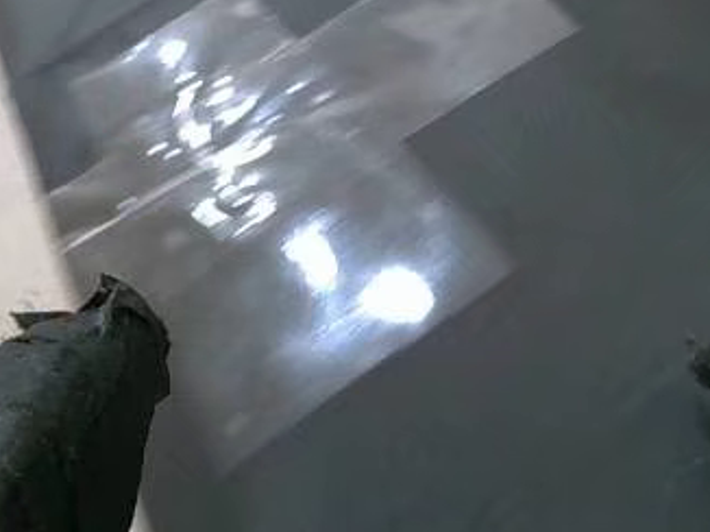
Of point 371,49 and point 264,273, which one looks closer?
point 264,273

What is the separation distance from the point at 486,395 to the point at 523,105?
0.241ft

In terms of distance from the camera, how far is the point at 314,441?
6.12 inches

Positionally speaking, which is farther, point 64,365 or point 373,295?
point 373,295

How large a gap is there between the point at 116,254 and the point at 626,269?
4.77 inches

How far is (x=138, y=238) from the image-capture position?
0.705 ft

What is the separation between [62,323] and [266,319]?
0.295ft

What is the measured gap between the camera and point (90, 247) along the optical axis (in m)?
0.221

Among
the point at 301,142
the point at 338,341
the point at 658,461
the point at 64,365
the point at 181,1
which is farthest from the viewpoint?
the point at 181,1

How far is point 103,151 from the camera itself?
249mm

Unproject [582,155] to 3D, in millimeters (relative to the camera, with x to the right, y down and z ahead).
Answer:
(46, -22, 175)

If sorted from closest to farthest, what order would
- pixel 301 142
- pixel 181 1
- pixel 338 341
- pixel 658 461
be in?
pixel 658 461 → pixel 338 341 → pixel 301 142 → pixel 181 1

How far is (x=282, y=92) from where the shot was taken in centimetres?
23.3

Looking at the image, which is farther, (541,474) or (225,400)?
(225,400)

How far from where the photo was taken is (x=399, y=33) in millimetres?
229

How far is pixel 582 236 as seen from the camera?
0.162 metres

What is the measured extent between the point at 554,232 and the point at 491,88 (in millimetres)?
49

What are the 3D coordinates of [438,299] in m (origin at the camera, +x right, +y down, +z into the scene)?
(0.016, 0.006, 0.165)

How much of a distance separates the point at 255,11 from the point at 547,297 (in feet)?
0.505

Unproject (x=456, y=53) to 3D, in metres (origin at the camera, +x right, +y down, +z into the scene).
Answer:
(0.025, -0.052, 0.214)

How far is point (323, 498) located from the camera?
0.483 feet

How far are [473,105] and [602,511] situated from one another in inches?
3.99

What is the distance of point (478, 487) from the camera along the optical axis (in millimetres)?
138
